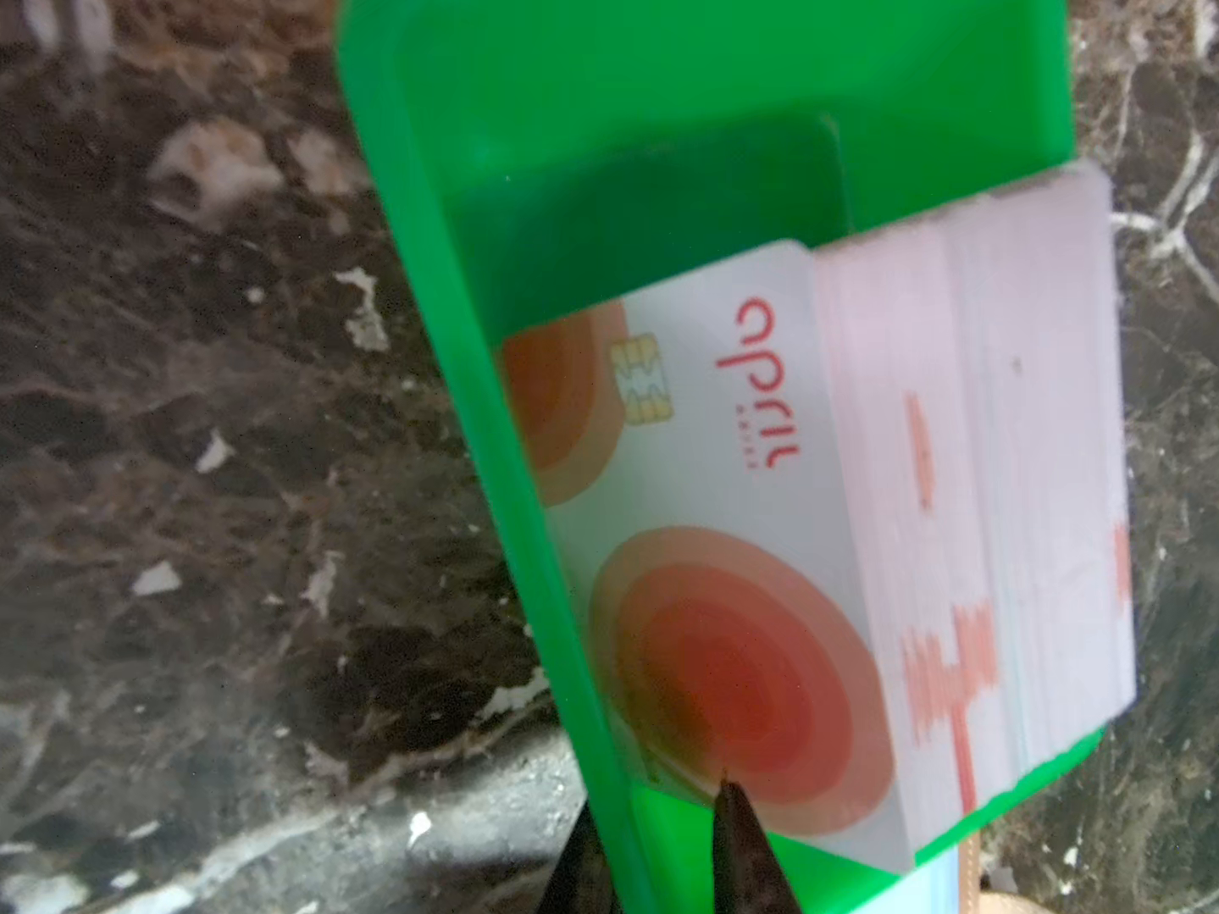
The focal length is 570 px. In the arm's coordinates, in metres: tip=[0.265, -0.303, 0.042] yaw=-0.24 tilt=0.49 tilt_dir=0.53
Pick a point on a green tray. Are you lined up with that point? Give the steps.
Green tray: pixel (567, 192)
Spot straight below the gripper: (617, 736)
Gap right in the image ≈ -0.009 m
Gap up in the image ≈ 0.099 m
Image right, in the arm's axes = (cos(yaw), sin(yaw)) = (cos(-0.24), sin(-0.24)) = (0.971, -0.238)
Image up, in the arm's axes = (-sin(yaw), cos(yaw)) = (0.238, 0.971)
Move = gap right × image right + gap up × image up = -0.009 × (0.971, -0.238) + 0.099 × (0.238, 0.971) = (0.015, 0.098) m
Target = tip + move = (0.265, -0.303) + (0.015, 0.098) = (0.280, -0.205) m
Distance to move = √(0.015² + 0.098²) = 0.099 m
Lined up (within 0.02 m)? 0.099 ≥ 0.02, so no
